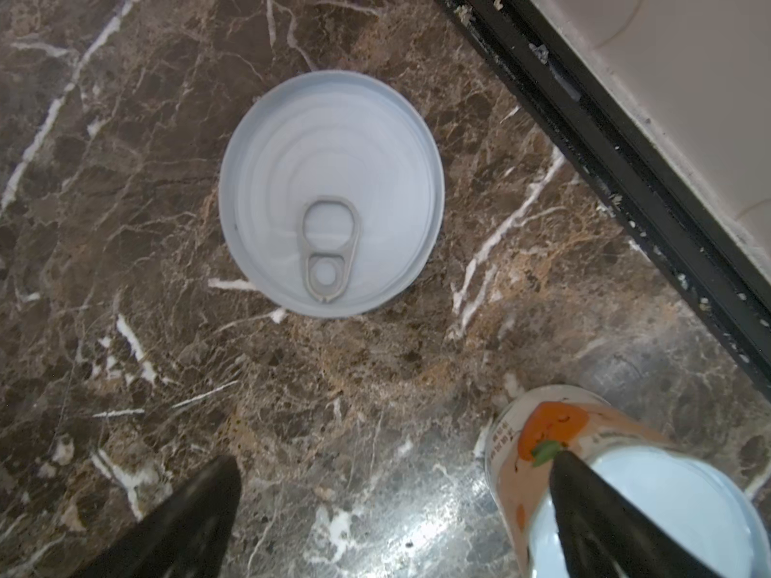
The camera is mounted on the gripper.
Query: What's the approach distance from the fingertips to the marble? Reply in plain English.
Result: About 8 cm, forward only.
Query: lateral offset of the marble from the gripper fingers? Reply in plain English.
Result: 15 cm left, more or less.
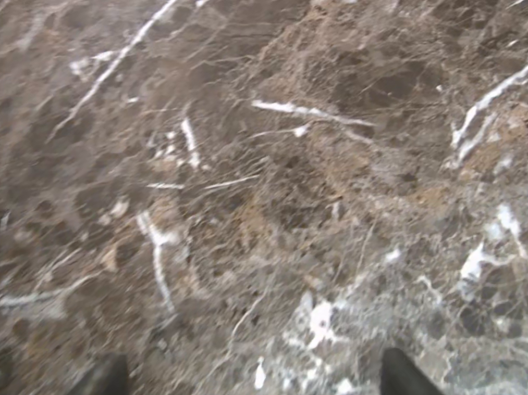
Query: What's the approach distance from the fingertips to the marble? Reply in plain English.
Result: About 16 cm, forward only.
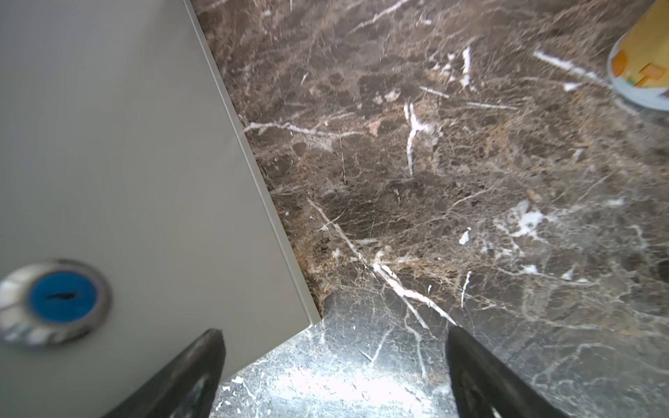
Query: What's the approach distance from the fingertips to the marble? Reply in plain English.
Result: About 13 cm, forward only.
